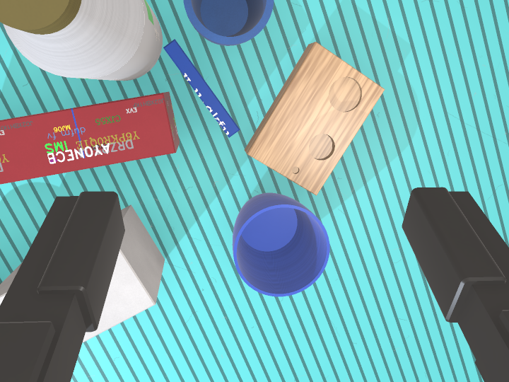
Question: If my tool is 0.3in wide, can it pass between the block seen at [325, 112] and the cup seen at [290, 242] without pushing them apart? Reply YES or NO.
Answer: YES

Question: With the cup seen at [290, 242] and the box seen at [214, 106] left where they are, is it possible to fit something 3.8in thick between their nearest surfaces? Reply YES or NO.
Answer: NO

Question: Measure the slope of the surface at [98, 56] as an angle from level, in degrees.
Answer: 66

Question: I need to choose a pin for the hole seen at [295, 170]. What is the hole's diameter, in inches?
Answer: 0.2

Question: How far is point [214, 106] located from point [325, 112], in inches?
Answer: 3.3

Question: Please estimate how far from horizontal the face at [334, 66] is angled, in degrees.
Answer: 0

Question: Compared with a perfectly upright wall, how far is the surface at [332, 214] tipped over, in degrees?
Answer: 90

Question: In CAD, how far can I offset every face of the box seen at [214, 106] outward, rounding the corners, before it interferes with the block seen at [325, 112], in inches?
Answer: 0.7

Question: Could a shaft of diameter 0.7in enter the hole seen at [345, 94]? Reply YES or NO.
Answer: YES

